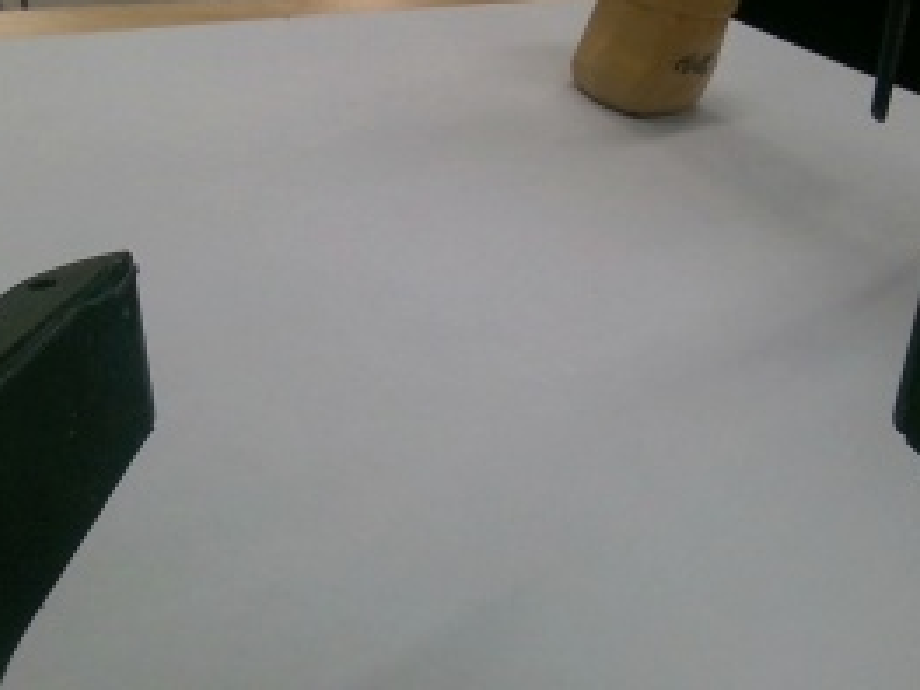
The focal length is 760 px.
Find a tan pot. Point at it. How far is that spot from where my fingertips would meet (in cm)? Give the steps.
Where the fingertips would meet: at (513, 313), depth ≈ 11.2 cm
Tan pot: at (648, 50), depth ≈ 40.8 cm
Forward = object depth - fingertip depth = 40.8 - 11.2 = 29.6 cm
Right of the fingertips ≈ 10.2 cm
Down from the fingertips ≈ -12.4 cm
Distance = √(forward² + right² + down²) = √(29.6² + 10.2² + (-12.4)²) = 33.7 cm
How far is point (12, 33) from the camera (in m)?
0.421
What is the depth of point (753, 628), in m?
0.177
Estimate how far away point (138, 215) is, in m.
0.271
